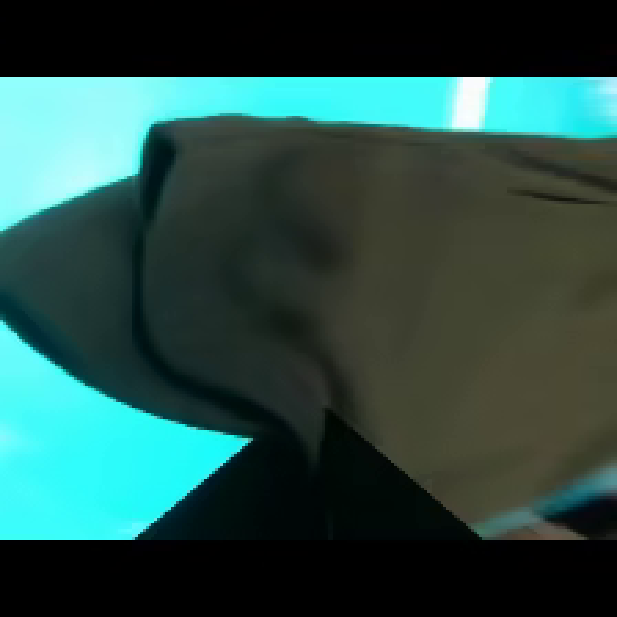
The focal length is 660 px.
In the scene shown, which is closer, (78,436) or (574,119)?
(78,436)

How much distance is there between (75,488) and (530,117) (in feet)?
0.655

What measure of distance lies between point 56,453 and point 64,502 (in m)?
0.016

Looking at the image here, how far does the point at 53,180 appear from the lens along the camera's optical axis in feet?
0.530

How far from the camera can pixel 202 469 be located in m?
0.206

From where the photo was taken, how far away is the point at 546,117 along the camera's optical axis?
0.246 meters

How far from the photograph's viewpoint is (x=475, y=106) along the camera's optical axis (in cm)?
22.7

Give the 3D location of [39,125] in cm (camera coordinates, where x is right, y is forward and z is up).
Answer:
(-5.9, 15.7, 4.6)

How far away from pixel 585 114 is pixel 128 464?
213 mm

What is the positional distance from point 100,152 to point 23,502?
96 millimetres

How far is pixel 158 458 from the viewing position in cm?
19.7

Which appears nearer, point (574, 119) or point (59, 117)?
point (59, 117)

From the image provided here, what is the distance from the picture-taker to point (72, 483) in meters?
0.186

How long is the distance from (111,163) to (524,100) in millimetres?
153

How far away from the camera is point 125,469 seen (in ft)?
0.633

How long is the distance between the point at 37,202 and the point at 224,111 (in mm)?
55

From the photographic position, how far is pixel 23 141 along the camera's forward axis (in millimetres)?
156

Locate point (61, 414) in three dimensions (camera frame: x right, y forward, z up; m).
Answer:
(-0.061, 0.179, -0.026)

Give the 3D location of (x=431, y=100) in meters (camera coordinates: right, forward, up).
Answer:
(0.047, 0.216, 0.072)

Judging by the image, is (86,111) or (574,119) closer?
(86,111)

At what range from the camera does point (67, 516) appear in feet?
0.613
